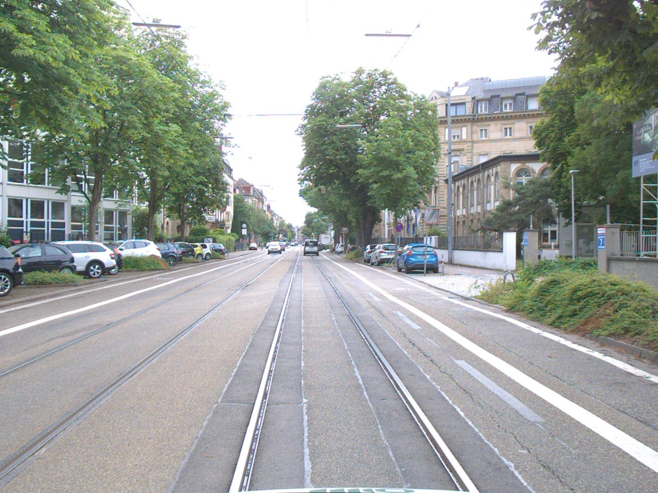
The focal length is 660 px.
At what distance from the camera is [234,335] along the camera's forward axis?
35.2 ft

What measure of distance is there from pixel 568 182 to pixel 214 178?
105 feet

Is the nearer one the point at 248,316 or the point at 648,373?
the point at 648,373

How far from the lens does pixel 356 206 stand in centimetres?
6189

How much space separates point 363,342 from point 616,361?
352 cm

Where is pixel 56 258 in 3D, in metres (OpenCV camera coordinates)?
(-10.09, 0.42, 24.53)

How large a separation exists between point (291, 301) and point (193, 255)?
35897 millimetres

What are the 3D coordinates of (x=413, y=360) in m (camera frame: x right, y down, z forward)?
(1.12, 1.43, 8.78)

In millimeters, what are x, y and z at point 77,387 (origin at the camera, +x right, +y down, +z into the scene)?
(-2644, 1417, 6982)

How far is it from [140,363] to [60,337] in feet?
9.75

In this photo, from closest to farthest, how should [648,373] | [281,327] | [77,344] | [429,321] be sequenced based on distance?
[648,373]
[77,344]
[281,327]
[429,321]

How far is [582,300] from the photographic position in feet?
42.5

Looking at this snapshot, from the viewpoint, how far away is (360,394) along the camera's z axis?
658cm

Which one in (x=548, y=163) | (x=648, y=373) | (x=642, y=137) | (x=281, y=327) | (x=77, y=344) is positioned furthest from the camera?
(x=548, y=163)

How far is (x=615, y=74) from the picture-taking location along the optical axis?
11.5 m

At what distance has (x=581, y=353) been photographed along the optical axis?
9576 mm

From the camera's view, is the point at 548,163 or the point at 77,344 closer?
the point at 77,344

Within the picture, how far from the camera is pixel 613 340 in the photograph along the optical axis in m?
10.8

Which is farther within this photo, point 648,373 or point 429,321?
point 429,321

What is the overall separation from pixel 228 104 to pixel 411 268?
2002cm

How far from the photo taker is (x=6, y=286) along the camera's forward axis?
59.9ft

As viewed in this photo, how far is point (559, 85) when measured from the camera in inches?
467

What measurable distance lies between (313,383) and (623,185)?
1122 inches
